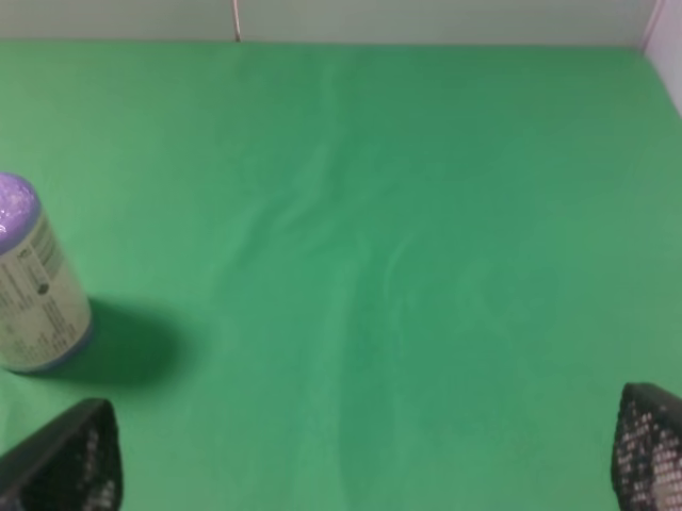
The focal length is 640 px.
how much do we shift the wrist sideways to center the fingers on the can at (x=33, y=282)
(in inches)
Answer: 6.5 inches left
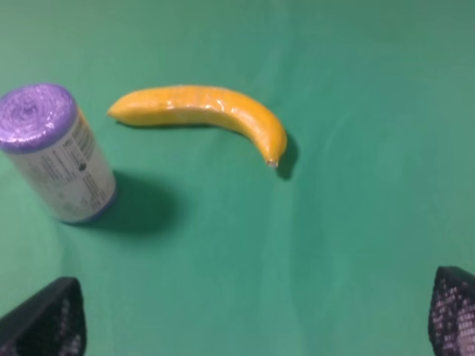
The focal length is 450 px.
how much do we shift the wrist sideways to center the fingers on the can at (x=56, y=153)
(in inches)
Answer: 5.2 inches left
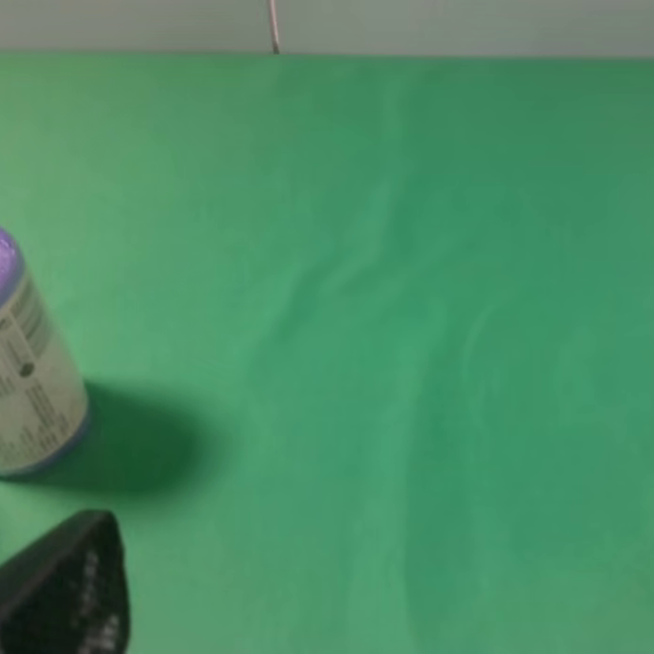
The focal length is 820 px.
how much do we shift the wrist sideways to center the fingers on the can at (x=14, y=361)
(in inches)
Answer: 6.6 inches left
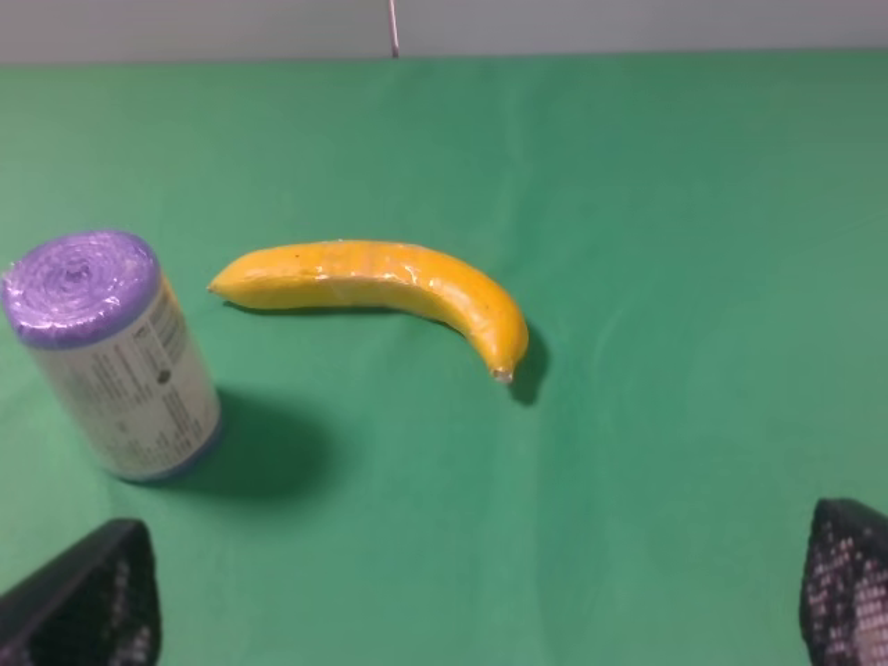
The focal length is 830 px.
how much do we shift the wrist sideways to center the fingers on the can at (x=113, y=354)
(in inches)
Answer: 5.3 inches left
